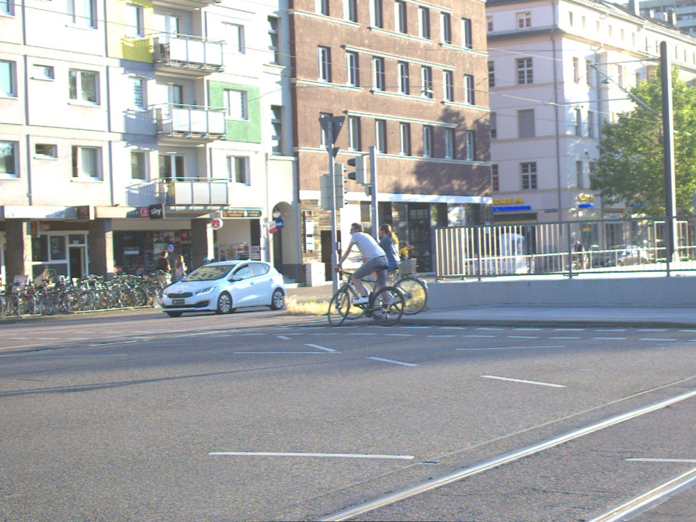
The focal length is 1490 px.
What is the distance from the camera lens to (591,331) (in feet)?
74.9

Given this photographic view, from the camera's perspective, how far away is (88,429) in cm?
1231

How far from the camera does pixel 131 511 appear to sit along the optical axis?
8600 millimetres

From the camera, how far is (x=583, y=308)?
1089 inches

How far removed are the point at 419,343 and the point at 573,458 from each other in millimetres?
10562

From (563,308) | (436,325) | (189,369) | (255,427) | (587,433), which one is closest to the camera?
(587,433)

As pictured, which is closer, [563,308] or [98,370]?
[98,370]

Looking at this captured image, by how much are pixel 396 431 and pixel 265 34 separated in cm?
5395

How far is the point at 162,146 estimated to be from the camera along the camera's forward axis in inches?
2289

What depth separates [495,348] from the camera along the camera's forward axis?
20.1 m

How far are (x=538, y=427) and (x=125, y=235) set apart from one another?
45.4 metres

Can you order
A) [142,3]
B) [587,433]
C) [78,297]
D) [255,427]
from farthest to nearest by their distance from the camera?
[142,3] > [78,297] > [255,427] > [587,433]

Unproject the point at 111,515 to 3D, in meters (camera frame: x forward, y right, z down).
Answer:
(8.45, -1.34, 1.43)

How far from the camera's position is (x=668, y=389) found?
14.6 meters

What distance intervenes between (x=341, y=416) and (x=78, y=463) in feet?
9.77

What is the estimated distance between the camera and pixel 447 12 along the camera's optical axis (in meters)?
79.4

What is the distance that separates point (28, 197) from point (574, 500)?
147 feet

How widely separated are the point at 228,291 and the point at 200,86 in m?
23.5

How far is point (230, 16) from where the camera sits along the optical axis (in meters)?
62.2

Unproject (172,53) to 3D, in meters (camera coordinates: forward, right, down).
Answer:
(58.76, -6.90, -8.14)

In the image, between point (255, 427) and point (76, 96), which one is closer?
point (255, 427)

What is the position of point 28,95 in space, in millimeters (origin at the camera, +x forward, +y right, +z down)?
(51821, -11124, -5712)
